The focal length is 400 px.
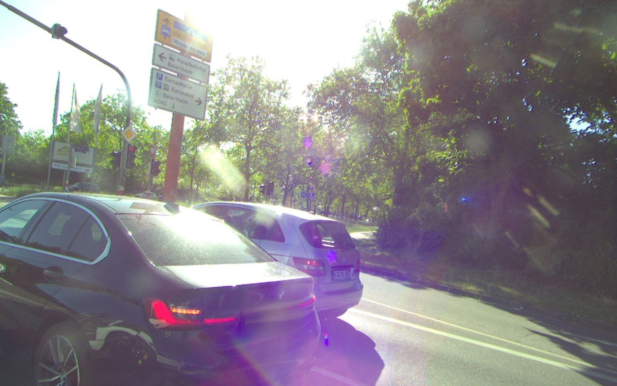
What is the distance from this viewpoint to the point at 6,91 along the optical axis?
58.8 metres

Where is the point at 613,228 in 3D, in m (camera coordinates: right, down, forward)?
(9.93, 1.11, 12.92)

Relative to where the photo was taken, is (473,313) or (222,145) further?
(222,145)

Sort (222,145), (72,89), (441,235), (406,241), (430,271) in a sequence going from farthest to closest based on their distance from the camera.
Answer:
(72,89), (222,145), (406,241), (441,235), (430,271)

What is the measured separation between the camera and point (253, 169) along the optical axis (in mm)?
35845

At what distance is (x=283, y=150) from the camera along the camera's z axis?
38.7 m

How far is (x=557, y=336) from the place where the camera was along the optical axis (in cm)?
719

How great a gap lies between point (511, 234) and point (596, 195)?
3499 mm

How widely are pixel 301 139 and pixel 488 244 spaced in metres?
22.3

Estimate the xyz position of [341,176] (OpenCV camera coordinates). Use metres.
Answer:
(2.54, -1.14, 30.74)

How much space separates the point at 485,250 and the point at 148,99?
1205cm

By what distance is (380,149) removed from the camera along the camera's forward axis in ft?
101

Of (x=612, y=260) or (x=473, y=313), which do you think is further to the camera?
(x=612, y=260)

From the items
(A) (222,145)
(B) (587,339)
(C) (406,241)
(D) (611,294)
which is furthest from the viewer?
(A) (222,145)

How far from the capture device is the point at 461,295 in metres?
10.8

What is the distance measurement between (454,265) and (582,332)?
20.1 feet

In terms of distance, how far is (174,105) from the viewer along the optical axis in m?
13.2

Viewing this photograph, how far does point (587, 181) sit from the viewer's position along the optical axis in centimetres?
1502

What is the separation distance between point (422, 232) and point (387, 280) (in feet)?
13.9

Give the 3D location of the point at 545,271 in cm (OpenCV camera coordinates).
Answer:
(711, 225, 1188)

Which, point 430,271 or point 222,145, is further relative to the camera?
point 222,145

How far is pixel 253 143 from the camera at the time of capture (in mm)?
38022

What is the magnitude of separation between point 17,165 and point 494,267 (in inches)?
2653
